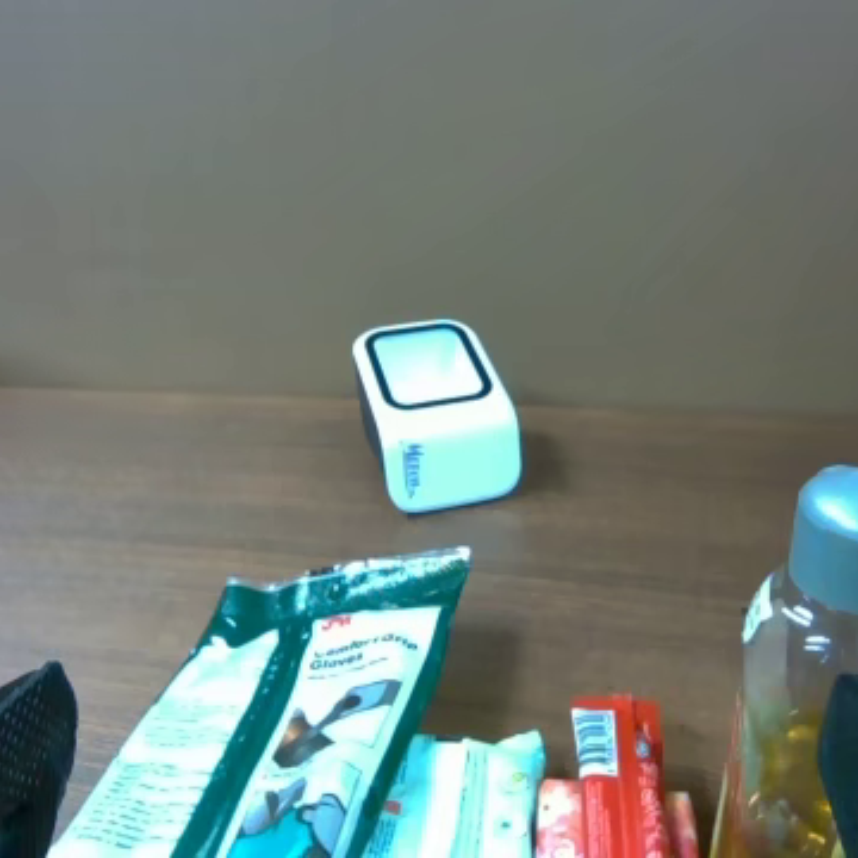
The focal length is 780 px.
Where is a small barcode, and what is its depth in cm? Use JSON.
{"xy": [589, 718], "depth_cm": 29.0}
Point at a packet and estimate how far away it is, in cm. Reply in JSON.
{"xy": [251, 771], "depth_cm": 29.2}
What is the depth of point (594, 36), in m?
0.509
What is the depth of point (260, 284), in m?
0.637
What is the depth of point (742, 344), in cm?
58.3
